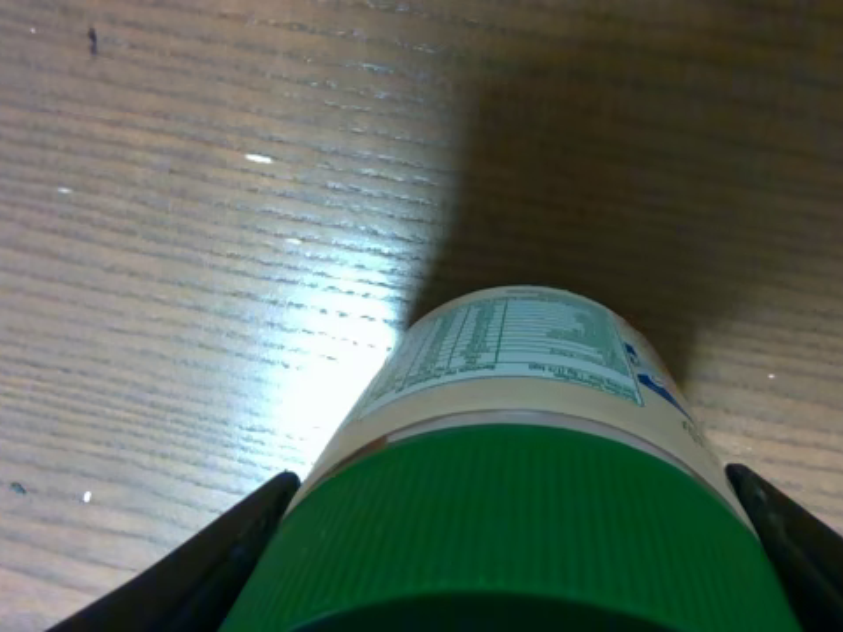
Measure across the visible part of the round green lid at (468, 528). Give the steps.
Actual size ~ 5.5 cm
Opposite edges: (281, 528), (745, 528)
Size in the image = 745 - 281 = 464 px
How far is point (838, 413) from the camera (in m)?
0.12
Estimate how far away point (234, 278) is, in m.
0.12
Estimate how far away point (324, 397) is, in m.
0.13
